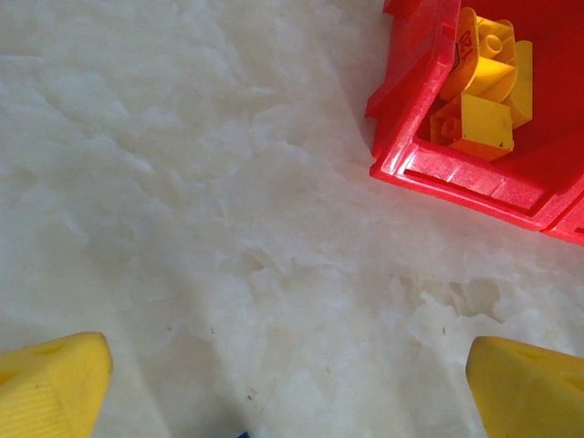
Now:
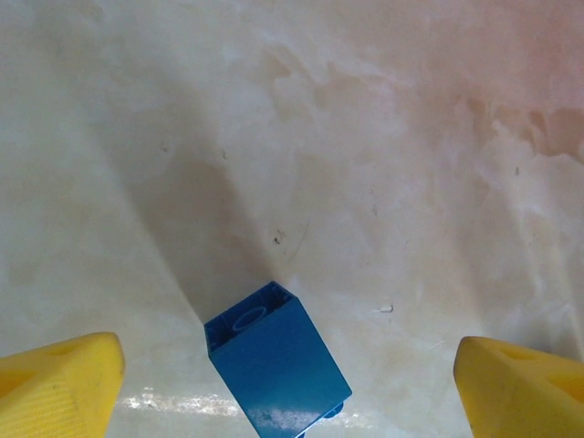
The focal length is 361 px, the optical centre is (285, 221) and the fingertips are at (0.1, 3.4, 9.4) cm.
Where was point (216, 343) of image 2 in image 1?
out of view
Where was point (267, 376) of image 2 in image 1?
out of view
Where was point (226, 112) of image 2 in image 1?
[216, 299]
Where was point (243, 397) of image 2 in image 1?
out of view
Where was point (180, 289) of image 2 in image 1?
out of view
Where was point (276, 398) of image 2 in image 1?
out of view
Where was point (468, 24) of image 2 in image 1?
[397, 222]
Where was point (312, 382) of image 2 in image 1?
out of view
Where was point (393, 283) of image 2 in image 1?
[345, 430]
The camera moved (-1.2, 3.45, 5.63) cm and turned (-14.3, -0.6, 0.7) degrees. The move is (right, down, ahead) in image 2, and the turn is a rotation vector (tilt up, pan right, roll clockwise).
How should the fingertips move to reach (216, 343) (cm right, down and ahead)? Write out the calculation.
Same point in image 1: out of view, so can't triangulate
Depth: about 11.4 cm
Right of the camera = (x - centre x) * depth / focal length = (216 - 285) * 11.4 / 361 = -2.2 cm
Down from the camera = (y - centre y) * depth / focal length = (343 - 221) * 11.4 / 361 = 3.9 cm
Offset = (right, down, depth) - fingertips = (-2.2, 3.9, 11.4) - (0.1, 3.4, 9.4) = (-2.3, 0.5, 2.0) cm
Between the fingers? no
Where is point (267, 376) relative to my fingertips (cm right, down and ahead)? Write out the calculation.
Same point in image 1: out of view, so can't triangulate
Depth: about 10.7 cm
Right of the camera = (x - centre x) * depth / focal length = (267 - 285) * 10.7 / 361 = -0.5 cm
Down from the camera = (y - centre y) * depth / focal length = (376 - 221) * 10.7 / 361 = 4.6 cm
Offset = (right, down, depth) - fingertips = (-0.5, 4.6, 10.7) - (0.1, 3.4, 9.4) = (-0.6, 1.2, 1.3) cm
Between the fingers? maybe
